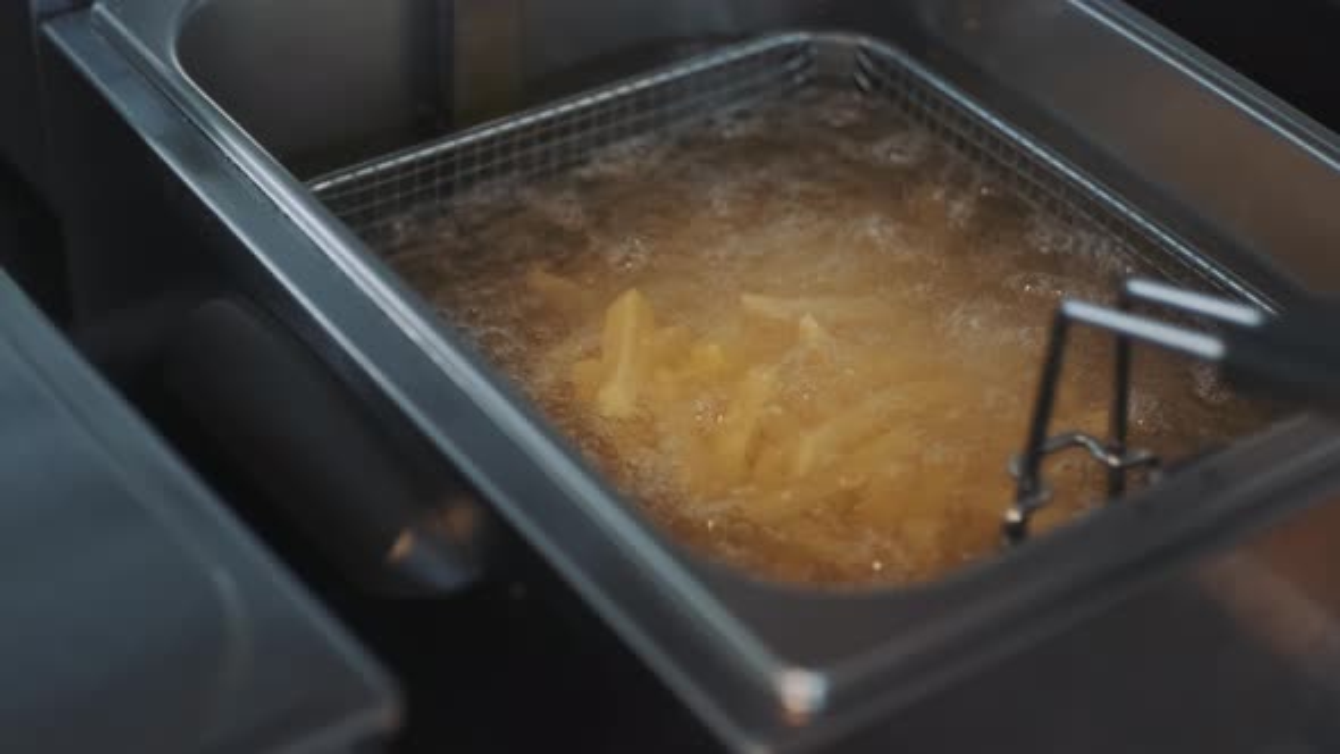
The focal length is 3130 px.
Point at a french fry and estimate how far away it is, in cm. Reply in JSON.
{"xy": [625, 353], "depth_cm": 100.8}
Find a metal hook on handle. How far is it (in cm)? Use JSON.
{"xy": [1120, 387], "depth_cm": 89.4}
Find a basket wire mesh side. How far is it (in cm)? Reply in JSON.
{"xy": [741, 87], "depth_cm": 117.2}
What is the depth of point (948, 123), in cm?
115.2
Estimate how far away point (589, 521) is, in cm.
87.7
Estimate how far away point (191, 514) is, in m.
0.85
